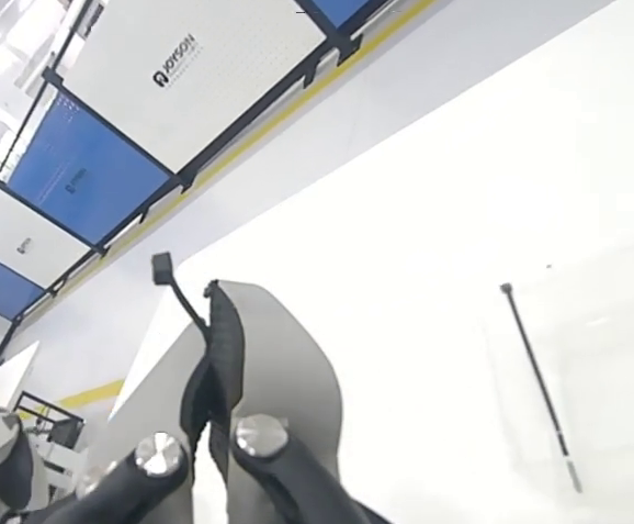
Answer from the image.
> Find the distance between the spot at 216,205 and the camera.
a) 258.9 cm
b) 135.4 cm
a)
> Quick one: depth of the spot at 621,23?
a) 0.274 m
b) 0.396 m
b)
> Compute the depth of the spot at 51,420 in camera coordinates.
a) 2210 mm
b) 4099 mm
a)
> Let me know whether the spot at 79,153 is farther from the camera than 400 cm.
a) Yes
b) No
b)
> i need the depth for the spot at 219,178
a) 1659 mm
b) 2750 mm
b)
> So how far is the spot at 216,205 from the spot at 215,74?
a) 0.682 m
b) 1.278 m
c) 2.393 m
a)
